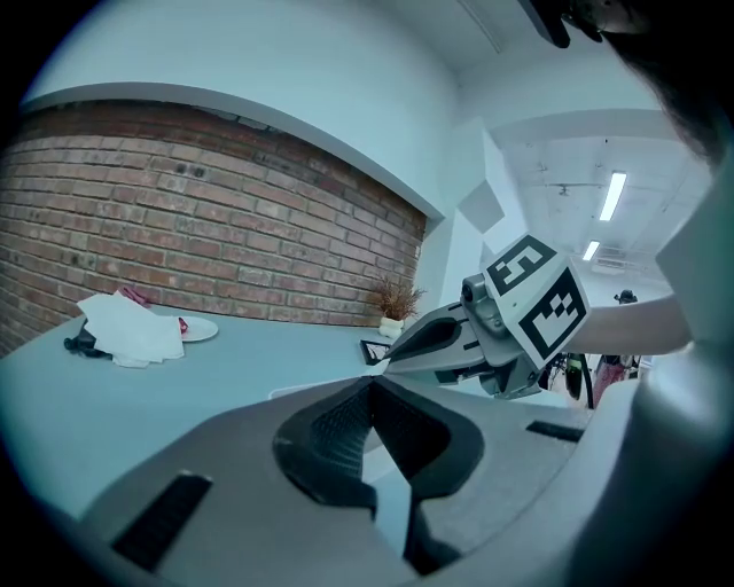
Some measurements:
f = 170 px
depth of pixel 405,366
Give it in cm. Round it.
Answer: 16 cm
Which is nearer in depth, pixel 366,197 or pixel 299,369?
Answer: Pixel 299,369
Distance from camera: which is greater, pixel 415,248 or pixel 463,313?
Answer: Pixel 415,248
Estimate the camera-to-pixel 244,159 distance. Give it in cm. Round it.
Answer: 43 cm
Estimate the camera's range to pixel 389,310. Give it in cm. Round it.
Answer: 72 cm
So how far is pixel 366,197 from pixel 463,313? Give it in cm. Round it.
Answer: 73 cm
